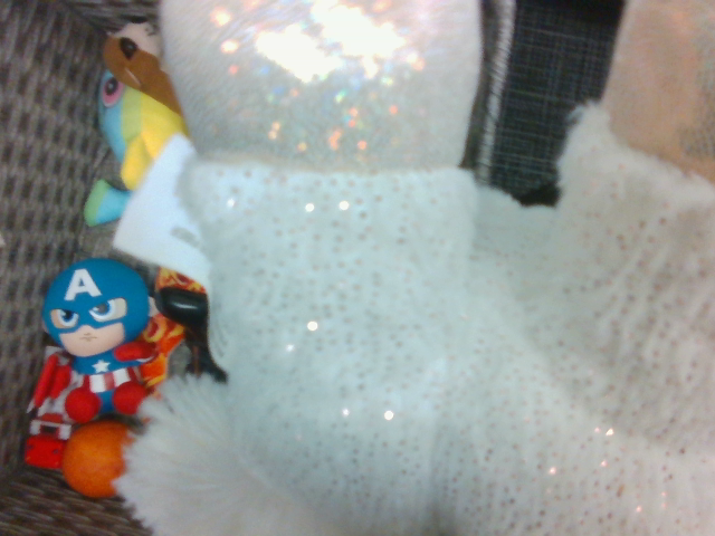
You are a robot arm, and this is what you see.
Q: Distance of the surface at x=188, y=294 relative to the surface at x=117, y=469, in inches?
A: 7.4 inches
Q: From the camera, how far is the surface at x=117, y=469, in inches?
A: 26.9 inches
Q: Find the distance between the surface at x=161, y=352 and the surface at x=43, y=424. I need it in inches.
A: 5.7 inches
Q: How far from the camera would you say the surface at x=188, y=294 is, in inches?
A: 26.9 inches
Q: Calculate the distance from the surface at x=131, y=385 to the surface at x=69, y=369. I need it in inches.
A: 2.7 inches
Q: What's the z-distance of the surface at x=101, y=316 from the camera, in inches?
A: 25.9 inches
